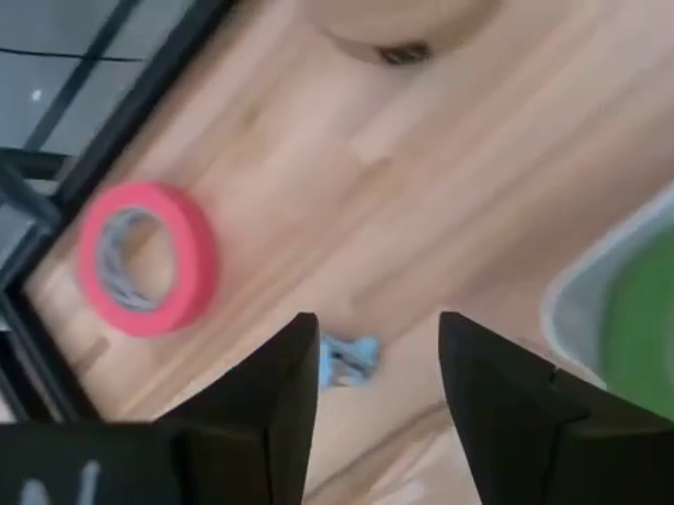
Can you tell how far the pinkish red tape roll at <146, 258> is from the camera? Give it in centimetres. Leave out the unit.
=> 37.0
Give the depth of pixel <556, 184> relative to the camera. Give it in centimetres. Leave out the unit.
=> 25.1
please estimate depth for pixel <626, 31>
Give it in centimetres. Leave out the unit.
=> 23.3
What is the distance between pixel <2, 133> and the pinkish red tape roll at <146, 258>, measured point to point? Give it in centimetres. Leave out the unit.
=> 164.8
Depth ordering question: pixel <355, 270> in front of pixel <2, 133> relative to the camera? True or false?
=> True.
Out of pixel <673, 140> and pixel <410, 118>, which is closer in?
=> pixel <673, 140>
